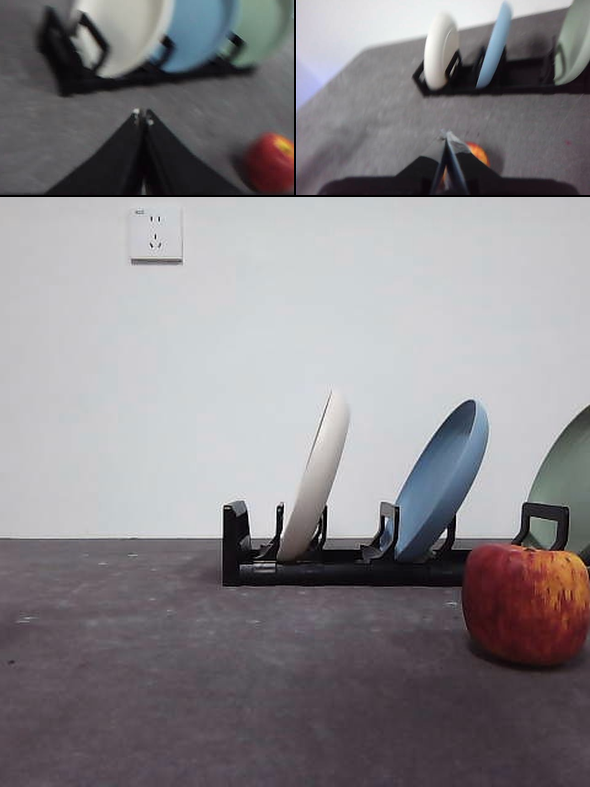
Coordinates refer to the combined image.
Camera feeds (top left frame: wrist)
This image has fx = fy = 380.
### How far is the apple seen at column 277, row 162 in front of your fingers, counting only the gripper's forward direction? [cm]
26.3

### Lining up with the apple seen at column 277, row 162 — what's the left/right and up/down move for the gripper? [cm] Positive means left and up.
-16.2, -21.9

